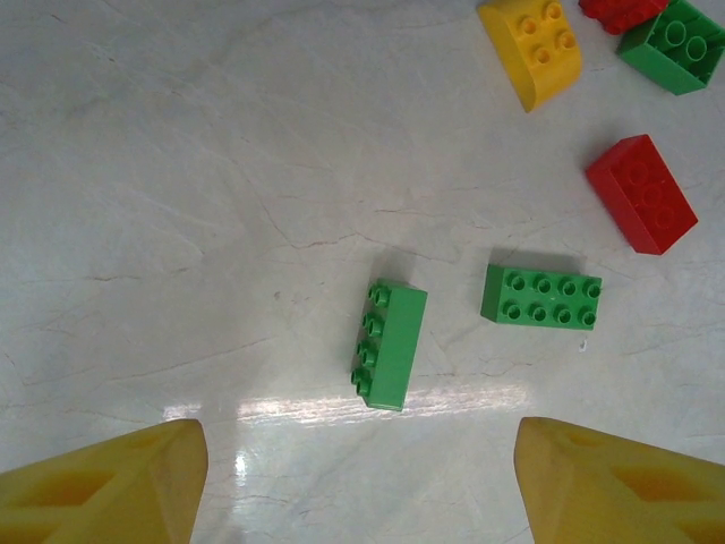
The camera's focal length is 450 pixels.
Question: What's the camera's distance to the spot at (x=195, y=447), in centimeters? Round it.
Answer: Roughly 9 cm.

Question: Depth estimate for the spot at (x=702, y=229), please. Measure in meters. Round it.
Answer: Roughly 0.29 m.

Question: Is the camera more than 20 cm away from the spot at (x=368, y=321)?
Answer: Yes.

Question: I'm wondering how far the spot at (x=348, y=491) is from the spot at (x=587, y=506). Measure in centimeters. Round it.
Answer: Roughly 22 cm.

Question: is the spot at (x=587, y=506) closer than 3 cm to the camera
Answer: No.

